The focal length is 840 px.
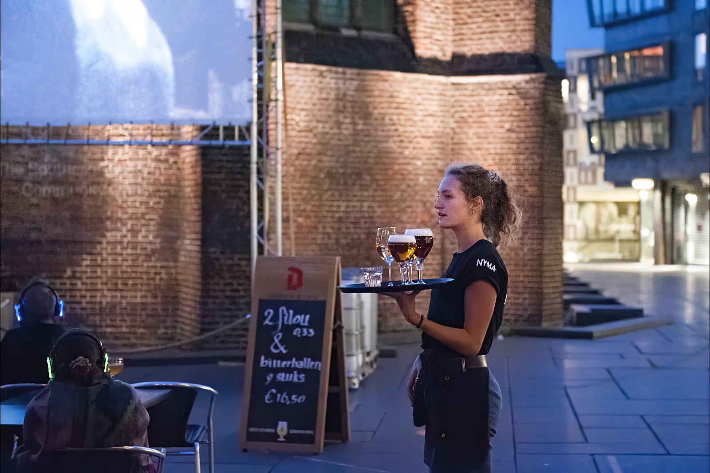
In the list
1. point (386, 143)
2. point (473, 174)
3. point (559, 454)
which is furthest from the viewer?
point (386, 143)

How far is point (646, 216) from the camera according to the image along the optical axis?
35.2m

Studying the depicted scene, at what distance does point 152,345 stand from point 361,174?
138 inches

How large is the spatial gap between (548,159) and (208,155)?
4950 millimetres

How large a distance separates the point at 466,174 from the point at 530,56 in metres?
9.50

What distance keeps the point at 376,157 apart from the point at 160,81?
10.3ft

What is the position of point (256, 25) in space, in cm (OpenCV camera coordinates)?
(-107, -229, 907)

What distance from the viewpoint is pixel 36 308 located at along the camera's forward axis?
4.79m

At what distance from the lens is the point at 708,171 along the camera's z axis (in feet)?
102

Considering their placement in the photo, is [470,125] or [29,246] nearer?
[29,246]

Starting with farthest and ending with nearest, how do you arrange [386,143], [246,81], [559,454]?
[386,143]
[246,81]
[559,454]

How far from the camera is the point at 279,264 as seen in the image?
6156 millimetres

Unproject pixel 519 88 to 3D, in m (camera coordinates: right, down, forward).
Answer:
(2.34, -2.10, 11.90)

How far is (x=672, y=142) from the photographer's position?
3303cm

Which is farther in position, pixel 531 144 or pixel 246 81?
pixel 531 144

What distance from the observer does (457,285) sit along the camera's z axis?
289 cm

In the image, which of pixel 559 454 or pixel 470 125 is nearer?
pixel 559 454

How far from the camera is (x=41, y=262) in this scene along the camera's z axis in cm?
1005

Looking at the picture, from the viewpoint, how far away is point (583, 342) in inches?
460

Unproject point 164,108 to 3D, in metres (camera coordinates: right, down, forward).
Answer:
(-2.20, -1.48, 9.66)

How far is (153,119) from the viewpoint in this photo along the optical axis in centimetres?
978

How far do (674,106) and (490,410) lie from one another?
33.0 m

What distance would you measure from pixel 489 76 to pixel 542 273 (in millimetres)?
2925
